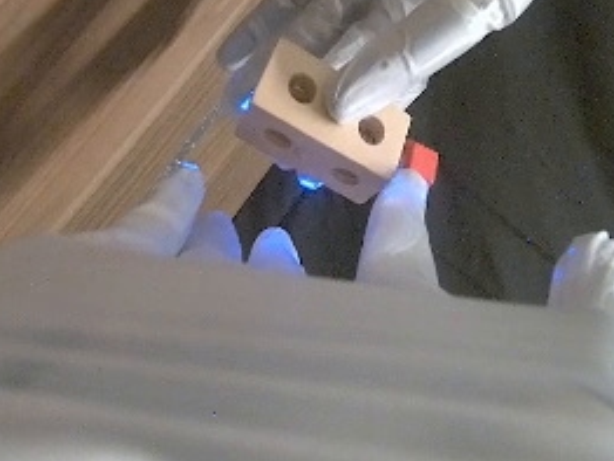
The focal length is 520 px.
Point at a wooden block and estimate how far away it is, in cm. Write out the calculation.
Location: (343, 155)
Edges: (258, 87), (396, 170)
Size in pixels = √((396 − 258)² + (170 − 87)²) = 161 px
Real size ≈ 6.0 cm
Depth = focal length × real size ÷ size in pixels = 520 × 6.0 ÷ 161 = 19.4 cm
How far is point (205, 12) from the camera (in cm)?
32.4
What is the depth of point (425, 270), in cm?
12.1
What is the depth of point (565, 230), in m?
0.717
